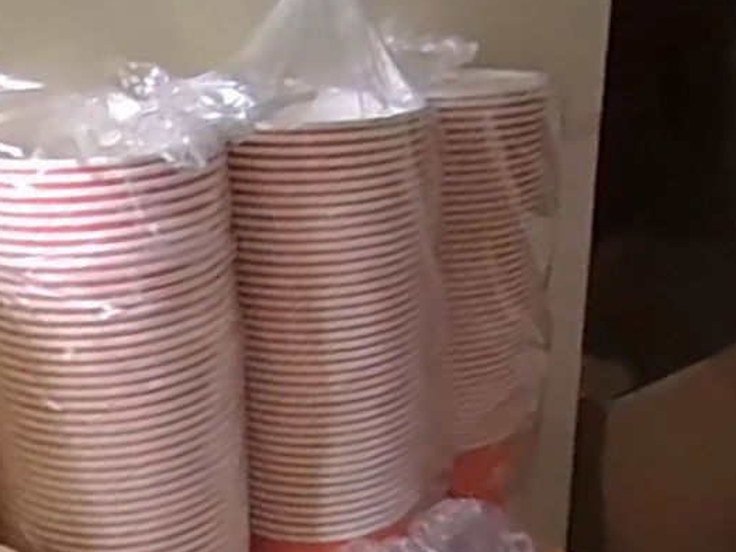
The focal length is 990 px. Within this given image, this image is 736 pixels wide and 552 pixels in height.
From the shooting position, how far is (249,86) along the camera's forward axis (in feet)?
1.796

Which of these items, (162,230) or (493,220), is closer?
(162,230)

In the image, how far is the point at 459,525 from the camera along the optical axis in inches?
28.97

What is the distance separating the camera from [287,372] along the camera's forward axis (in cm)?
69.2

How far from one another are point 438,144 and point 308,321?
0.154 m

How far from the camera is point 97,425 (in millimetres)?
575

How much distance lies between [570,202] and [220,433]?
0.695 metres

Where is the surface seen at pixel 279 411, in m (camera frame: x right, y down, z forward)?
(-0.064, 0.097, 0.699)

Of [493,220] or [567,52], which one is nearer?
[493,220]

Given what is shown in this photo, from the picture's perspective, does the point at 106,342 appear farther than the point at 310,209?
No

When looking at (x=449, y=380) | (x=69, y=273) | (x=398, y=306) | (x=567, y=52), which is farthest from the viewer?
(x=567, y=52)

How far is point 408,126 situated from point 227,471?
257 millimetres

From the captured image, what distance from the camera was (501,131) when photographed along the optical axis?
774mm

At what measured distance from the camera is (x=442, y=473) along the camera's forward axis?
2.601ft

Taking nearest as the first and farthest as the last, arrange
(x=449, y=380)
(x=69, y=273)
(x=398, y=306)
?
(x=69, y=273)
(x=398, y=306)
(x=449, y=380)

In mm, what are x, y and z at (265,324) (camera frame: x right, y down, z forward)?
(-72, 34, 679)

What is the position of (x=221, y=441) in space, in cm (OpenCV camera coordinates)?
(-9.5, 10.7, 62.9)

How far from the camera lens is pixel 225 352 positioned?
643 mm

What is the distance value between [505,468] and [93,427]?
413 millimetres

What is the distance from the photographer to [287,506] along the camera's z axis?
71.7 cm

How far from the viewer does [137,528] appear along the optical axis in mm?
600

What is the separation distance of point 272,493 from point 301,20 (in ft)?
1.094

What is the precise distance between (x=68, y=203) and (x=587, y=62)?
33.75 inches
